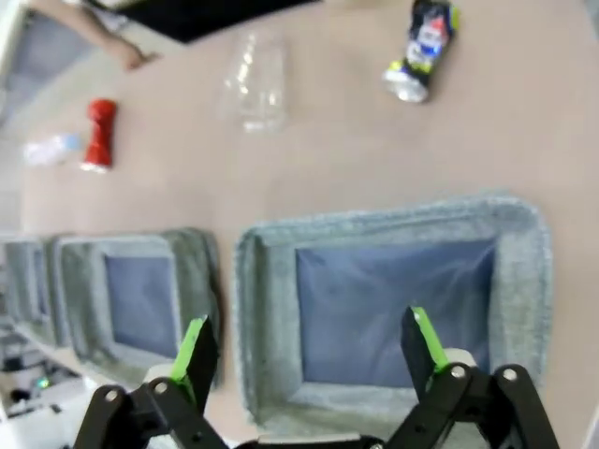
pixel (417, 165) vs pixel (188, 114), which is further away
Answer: It's pixel (188, 114).
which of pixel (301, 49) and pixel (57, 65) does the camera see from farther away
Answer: Pixel (57, 65).
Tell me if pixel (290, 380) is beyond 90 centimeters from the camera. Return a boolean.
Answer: False
